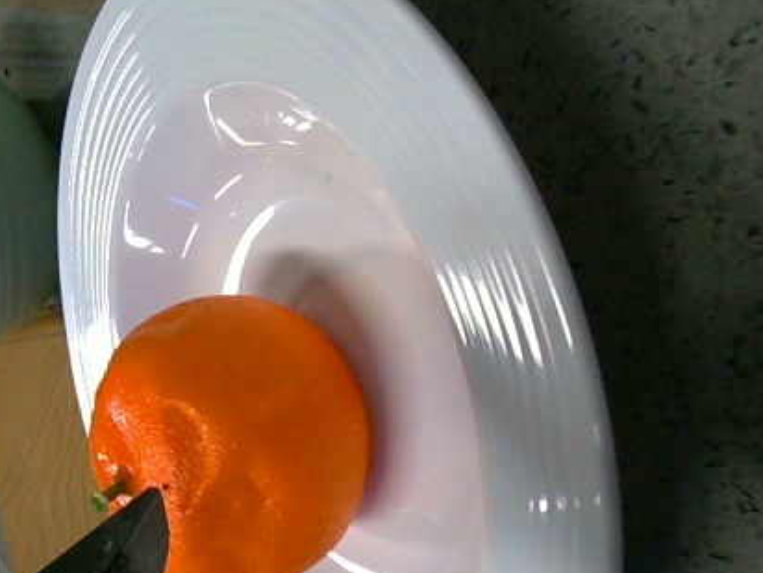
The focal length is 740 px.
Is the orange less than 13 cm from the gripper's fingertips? yes
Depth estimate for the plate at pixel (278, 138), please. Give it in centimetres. 18.2 cm
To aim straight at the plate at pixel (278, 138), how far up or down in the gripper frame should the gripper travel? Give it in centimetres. 2.2 cm up
